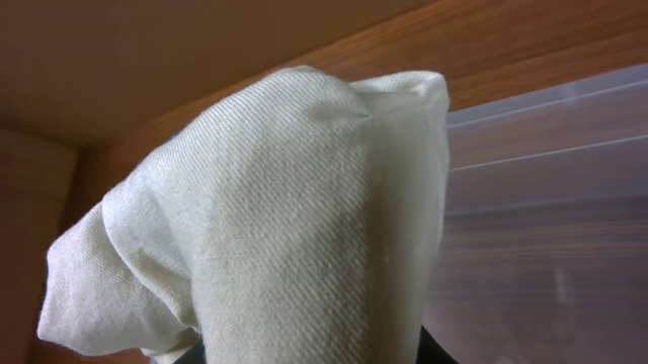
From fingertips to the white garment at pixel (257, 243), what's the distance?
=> 4.1 cm
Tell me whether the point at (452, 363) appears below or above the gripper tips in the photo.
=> below
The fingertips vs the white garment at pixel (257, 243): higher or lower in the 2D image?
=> lower
